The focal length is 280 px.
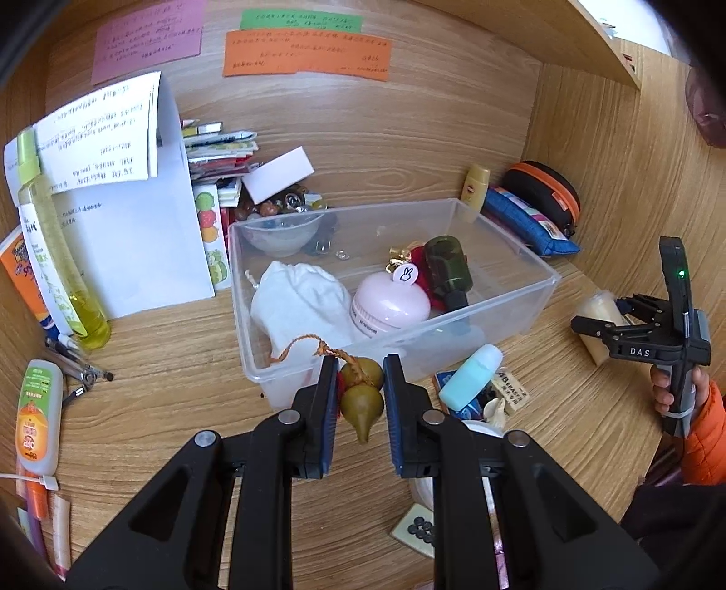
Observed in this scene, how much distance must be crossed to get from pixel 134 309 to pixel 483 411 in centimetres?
33.4

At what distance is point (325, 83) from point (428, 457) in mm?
369

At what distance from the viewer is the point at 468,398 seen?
17.9 cm

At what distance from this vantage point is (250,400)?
0.584 ft

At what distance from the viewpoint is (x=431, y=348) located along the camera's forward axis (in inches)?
6.86

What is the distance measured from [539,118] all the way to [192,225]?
0.579m

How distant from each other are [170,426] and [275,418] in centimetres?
14.4

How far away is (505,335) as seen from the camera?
0.772 ft

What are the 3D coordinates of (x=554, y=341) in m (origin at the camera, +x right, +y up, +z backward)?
(0.210, -0.053, -0.251)

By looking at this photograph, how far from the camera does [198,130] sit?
20.9cm

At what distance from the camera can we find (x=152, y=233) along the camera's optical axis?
18.8cm

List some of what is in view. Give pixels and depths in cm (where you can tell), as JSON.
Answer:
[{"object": "clear plastic bin", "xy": [521, 258]}, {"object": "small olive-brown gourd charm", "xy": [361, 396], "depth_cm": 9.7}]

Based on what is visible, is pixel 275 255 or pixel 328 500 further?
pixel 275 255

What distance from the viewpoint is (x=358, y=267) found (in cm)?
31.1

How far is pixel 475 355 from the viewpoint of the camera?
0.206 metres

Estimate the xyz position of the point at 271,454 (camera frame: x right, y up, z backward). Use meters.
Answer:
(-0.024, -0.042, -0.060)

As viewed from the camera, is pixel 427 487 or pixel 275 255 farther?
pixel 275 255

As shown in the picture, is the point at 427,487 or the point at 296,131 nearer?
the point at 427,487
